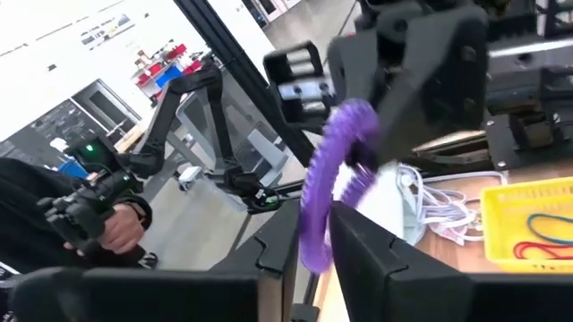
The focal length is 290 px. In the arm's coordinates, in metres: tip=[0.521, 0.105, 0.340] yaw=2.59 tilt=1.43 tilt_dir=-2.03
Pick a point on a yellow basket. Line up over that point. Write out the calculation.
Yellow basket: pixel (516, 200)
Going straight down, the gripper lands at: (314, 211)
Gap right in the picture: about 0.152 m
Gap up in the picture: about 0.223 m
Picture right, in the arm's axes = (cos(yaw), sin(yaw)) = (cos(2.59), sin(2.59)) = (-0.852, 0.524)
Picture up, in the arm's axes = (-sin(yaw), cos(yaw)) = (-0.524, -0.852)
Move = gap right * picture right + gap up * picture up = 0.152 * (-0.852, 0.524) + 0.223 * (-0.524, -0.852) = (-0.246, -0.110) m
New position = tip + move = (0.521, 0.105) + (-0.246, -0.110) = (0.275, -0.005) m
Length of the move = sqrt((-0.246)^2 + (-0.110)^2) = 0.269 m
Already lined up (within 0.02 m)? 0.269 >= 0.02, so no
